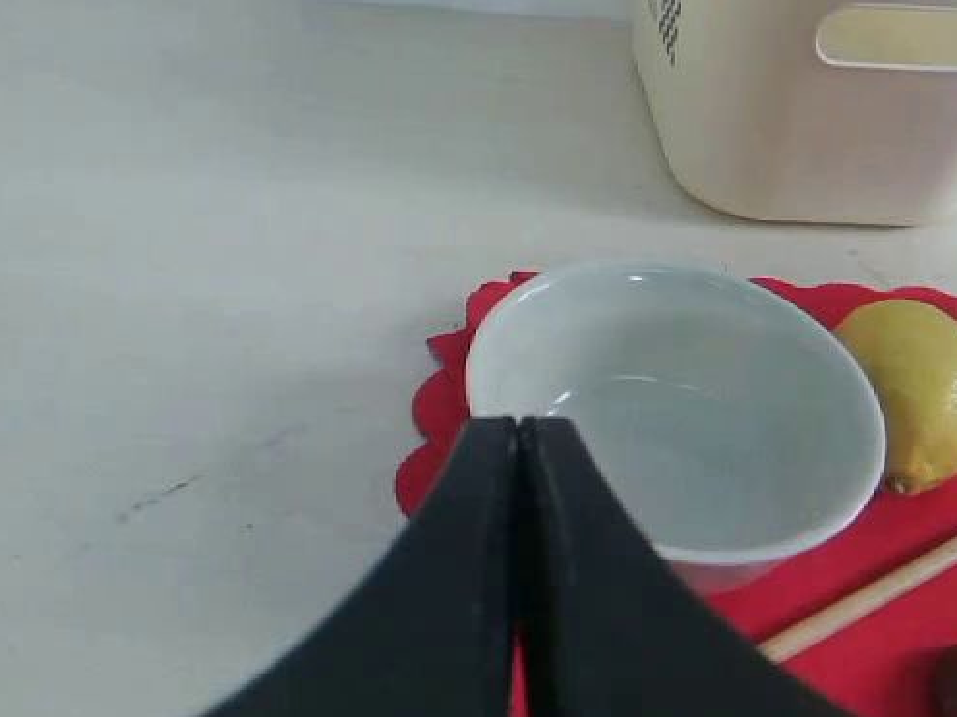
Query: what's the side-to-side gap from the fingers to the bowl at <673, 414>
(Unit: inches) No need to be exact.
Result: About 2 in right, I think.
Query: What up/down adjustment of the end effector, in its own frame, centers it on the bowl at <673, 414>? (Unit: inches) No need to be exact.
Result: Move the gripper 4 in down.
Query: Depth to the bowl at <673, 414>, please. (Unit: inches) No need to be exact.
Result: Roughly 13 in from the viewpoint.
